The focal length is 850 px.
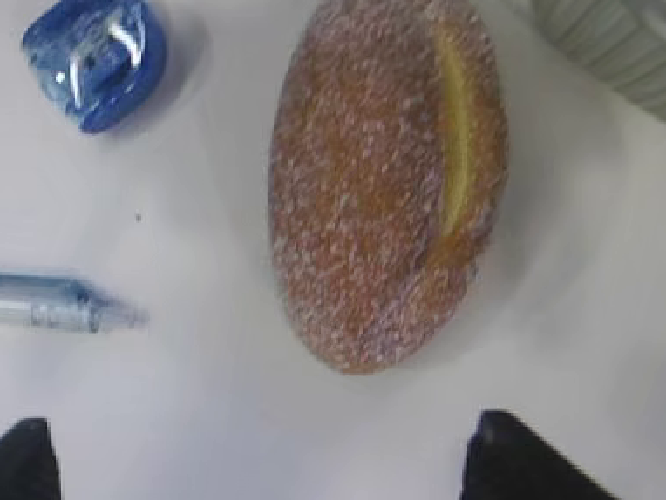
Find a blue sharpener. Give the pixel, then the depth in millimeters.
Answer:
(98,54), 252 millimeters

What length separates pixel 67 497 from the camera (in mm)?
262

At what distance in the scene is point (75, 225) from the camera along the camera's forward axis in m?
0.267

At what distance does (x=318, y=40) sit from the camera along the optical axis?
0.218 metres

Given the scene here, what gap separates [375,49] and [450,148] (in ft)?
0.100

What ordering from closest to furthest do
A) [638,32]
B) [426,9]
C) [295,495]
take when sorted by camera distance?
[638,32], [426,9], [295,495]

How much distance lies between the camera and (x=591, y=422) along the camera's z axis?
26.7cm

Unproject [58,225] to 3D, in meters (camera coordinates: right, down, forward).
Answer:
(-0.088, -0.008, 0.267)

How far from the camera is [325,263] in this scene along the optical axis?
0.213m

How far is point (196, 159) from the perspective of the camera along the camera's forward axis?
269 mm

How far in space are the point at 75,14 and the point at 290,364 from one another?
0.125m

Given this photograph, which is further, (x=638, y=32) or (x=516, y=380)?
(x=516, y=380)

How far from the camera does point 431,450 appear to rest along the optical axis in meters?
0.266

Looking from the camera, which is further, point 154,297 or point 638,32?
point 154,297

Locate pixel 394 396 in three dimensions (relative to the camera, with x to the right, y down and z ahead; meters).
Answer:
(0.019, 0.045, 0.266)

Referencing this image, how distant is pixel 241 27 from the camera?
0.272 metres

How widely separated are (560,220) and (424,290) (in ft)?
0.227

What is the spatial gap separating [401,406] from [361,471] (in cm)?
2.3
